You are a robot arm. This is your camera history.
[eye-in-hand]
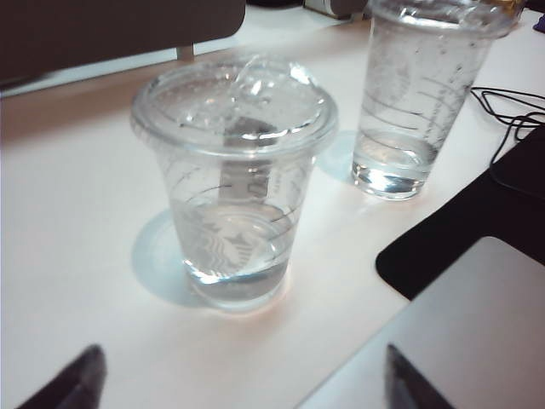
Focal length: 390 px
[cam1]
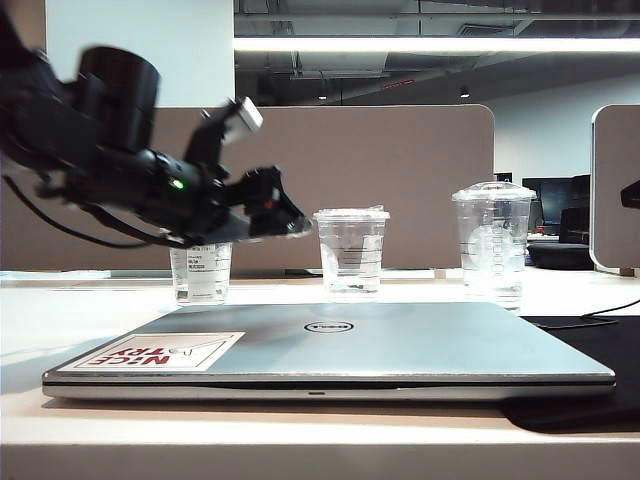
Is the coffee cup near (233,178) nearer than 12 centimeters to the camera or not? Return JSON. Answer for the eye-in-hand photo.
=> {"answer": false}
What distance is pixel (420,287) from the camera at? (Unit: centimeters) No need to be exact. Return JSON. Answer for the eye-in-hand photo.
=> {"answer_cm": 26}
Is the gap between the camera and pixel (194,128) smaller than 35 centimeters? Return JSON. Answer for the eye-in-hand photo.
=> {"answer": true}
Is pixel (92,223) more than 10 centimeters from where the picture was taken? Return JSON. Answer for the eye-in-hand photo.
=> {"answer": true}
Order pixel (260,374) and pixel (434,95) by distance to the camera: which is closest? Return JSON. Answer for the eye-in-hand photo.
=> {"answer": "pixel (260,374)"}
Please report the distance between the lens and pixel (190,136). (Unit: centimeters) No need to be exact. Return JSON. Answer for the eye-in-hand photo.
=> {"answer_cm": 16}
